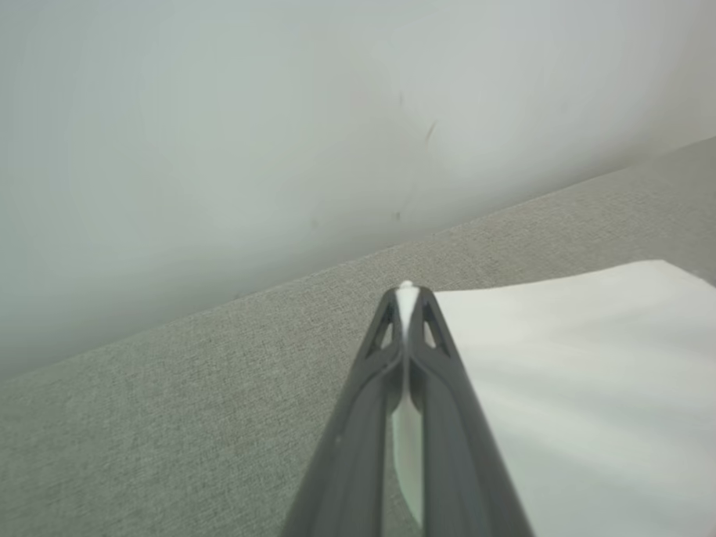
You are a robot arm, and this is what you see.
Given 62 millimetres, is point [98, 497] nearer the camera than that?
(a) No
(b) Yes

a

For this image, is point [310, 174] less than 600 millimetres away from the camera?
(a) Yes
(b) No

a

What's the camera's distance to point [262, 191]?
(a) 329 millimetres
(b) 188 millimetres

a

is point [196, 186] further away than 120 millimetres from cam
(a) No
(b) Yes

b

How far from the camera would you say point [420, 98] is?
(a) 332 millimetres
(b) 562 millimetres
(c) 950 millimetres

a

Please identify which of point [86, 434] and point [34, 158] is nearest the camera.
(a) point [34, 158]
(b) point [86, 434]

b

